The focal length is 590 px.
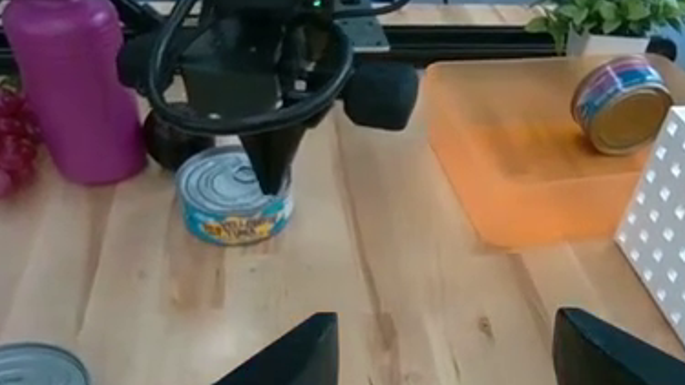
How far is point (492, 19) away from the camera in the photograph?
0.78 metres

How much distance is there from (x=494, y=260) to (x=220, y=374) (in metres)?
0.21

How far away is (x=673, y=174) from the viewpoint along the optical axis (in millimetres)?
379

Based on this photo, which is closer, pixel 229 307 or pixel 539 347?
pixel 539 347

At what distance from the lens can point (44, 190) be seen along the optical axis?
0.49 m

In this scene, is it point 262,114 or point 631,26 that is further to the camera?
point 631,26

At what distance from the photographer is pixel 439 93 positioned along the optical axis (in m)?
0.51

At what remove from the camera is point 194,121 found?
1.061 ft

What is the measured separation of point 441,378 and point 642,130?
32.5cm

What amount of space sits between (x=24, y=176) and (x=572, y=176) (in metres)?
0.45

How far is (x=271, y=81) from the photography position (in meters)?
0.32

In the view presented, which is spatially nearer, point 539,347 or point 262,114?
point 262,114

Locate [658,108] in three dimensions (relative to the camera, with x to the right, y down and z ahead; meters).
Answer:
(0.284, -0.076, 0.514)

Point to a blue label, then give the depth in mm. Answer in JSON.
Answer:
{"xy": [240, 207], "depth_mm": 431}

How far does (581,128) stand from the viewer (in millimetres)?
584

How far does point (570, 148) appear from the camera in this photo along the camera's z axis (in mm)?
558

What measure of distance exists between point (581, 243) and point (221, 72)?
30.2 centimetres

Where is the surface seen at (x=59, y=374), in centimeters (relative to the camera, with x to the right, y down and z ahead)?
(-14.9, 9.7, 32.3)
